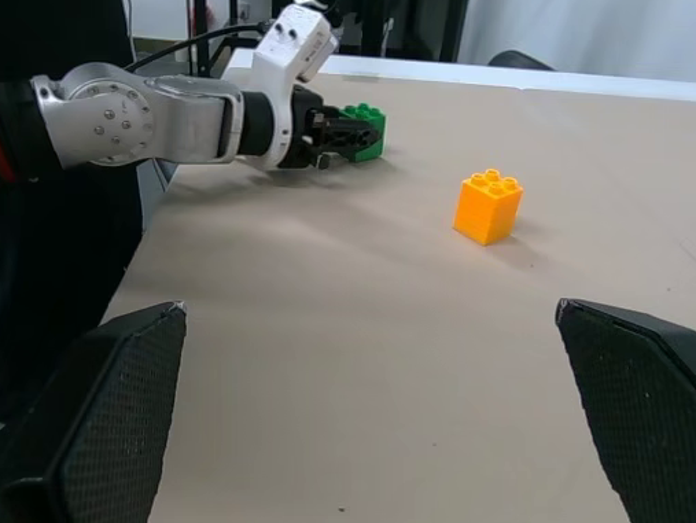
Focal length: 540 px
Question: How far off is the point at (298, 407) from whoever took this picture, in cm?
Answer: 24 centimetres

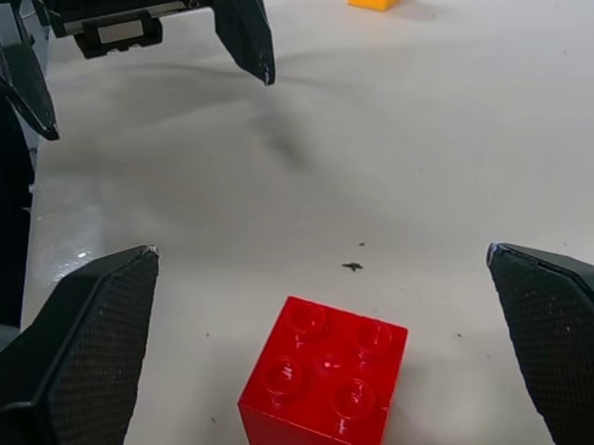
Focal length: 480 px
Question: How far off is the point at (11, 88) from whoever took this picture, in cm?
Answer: 15 centimetres

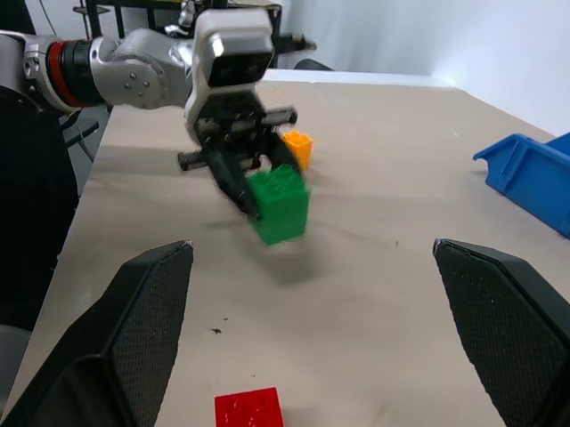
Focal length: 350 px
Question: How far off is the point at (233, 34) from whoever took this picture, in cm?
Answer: 22 centimetres

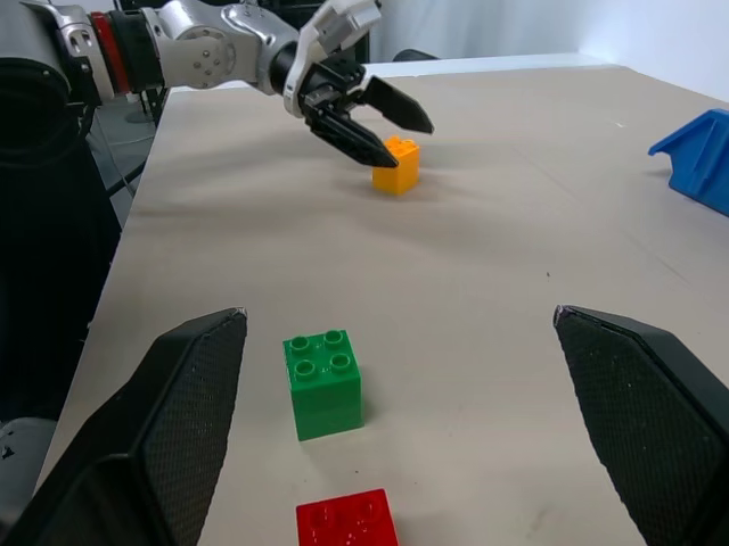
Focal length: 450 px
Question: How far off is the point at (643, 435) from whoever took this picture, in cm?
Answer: 7 centimetres

